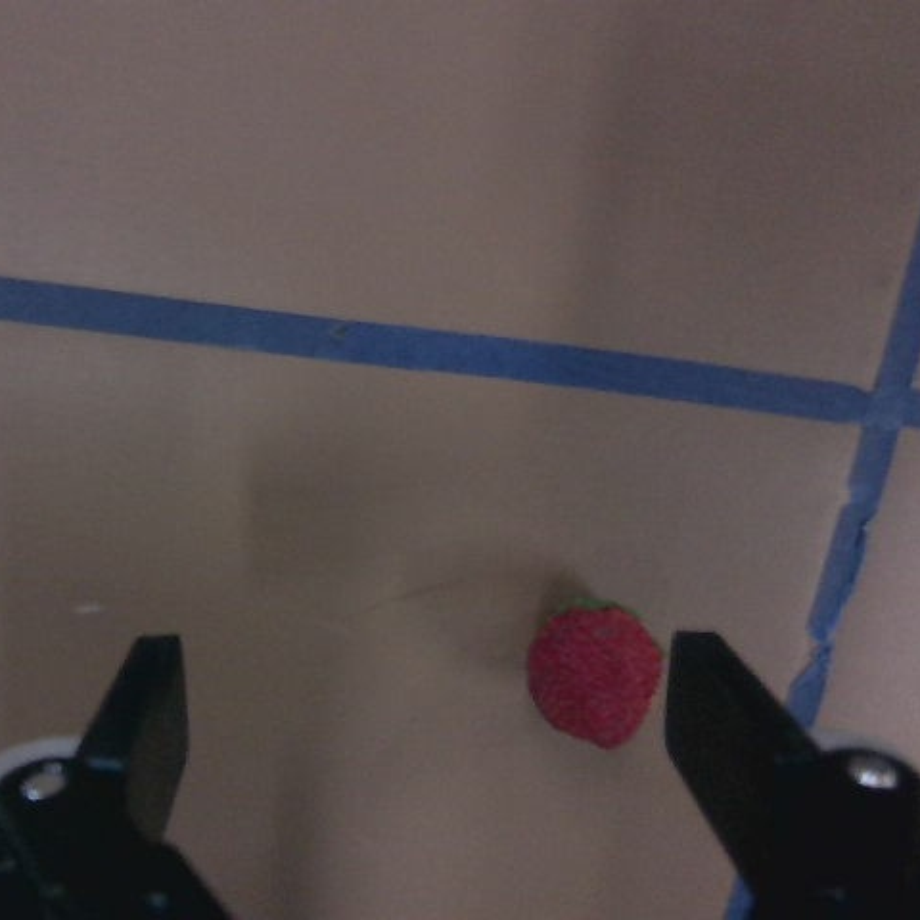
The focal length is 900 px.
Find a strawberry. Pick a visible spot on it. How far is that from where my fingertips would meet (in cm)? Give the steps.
Where the fingertips would meet: at (425, 673), depth ≈ 15.9 cm
Strawberry: at (595, 660), depth ≈ 20.0 cm
Forward = object depth − fingertip depth = 20.0 − 15.9 = 4.1 cm
Right of the fingertips ≈ 4.1 cm
Down from the fingertips ≈ 0.7 cm
Total distance = √(forward² + right² + down²) = √(4.1² + 4.1² + 0.7²) = 5.8 cm
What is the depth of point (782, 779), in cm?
11.0
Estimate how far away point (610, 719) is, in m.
0.196
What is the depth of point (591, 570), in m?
0.223
